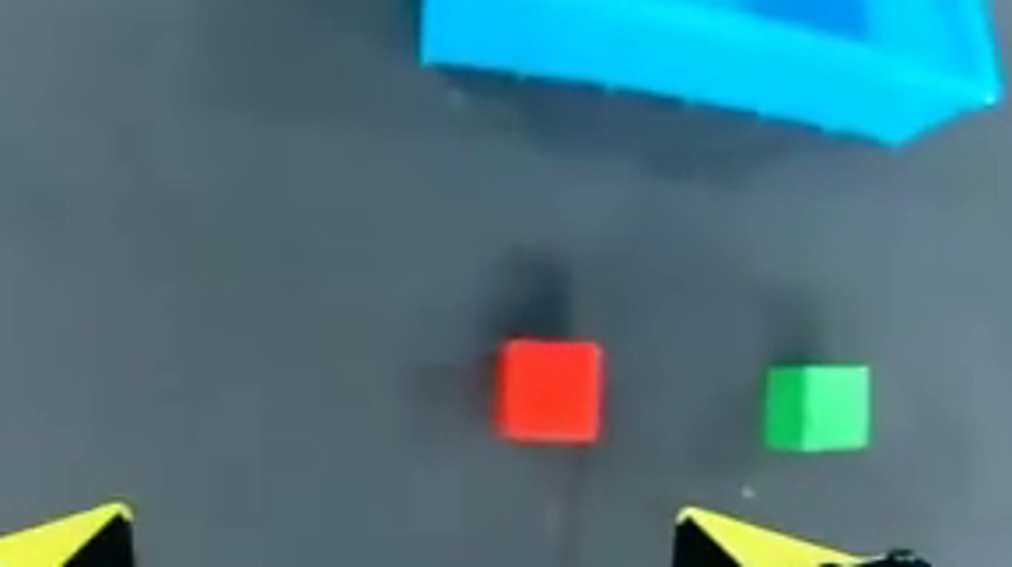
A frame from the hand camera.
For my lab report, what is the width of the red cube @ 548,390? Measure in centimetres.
Close to 3.6 cm.
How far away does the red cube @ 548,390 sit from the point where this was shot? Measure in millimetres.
About 229 mm.
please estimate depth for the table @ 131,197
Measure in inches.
Maybe 10.4 in.
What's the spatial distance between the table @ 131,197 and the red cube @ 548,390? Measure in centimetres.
About 16.5 cm.
